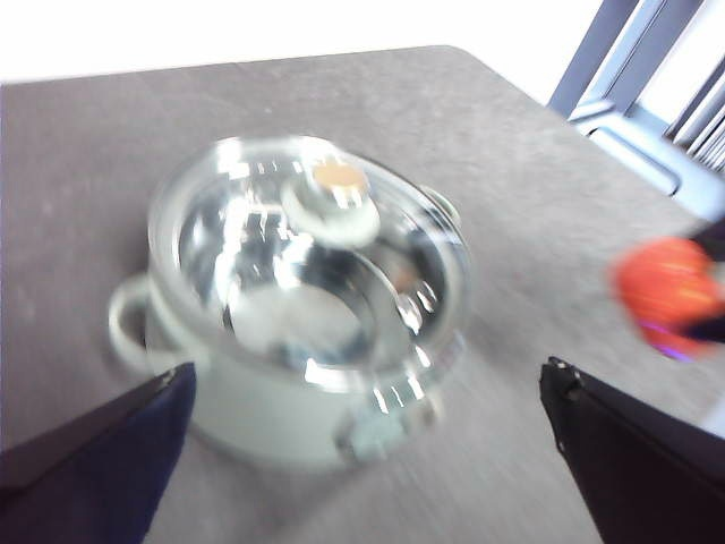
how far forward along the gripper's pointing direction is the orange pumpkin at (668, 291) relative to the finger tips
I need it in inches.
About 7.7in along the axis.
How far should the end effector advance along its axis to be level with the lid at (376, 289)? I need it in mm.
Approximately 324mm.
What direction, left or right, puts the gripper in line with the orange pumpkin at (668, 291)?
Looks like right.
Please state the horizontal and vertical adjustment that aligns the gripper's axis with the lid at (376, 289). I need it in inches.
Move 0.2in right and 4.3in down.
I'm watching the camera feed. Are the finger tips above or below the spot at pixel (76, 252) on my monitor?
The finger tips appear below the spot at pixel (76, 252) in the image.
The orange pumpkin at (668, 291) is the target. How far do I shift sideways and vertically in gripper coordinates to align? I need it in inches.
Move the gripper 7.6in right and 2.3in down.
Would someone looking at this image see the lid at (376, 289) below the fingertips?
No.
